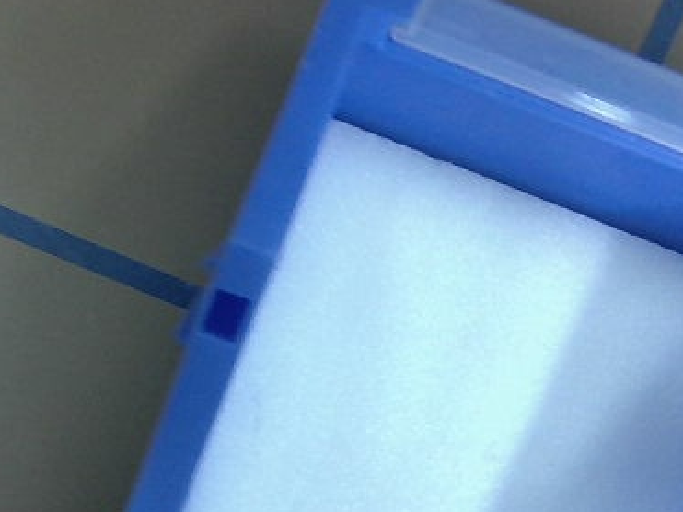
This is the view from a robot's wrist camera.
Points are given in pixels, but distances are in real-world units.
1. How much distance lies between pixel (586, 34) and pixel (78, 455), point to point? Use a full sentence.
Pixel (78, 455) lies at a distance from pixel (586, 34) of about 26.0 cm.
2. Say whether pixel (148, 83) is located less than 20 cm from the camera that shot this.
no
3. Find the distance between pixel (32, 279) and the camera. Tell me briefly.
In camera coordinates, pixel (32, 279) has a depth of 32.8 cm.
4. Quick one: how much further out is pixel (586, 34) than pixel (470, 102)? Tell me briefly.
The extra depth of pixel (586, 34) over pixel (470, 102) is 6.1 cm.
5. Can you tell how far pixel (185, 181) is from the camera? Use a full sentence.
From the viewpoint of this photo, pixel (185, 181) is 33.1 cm away.
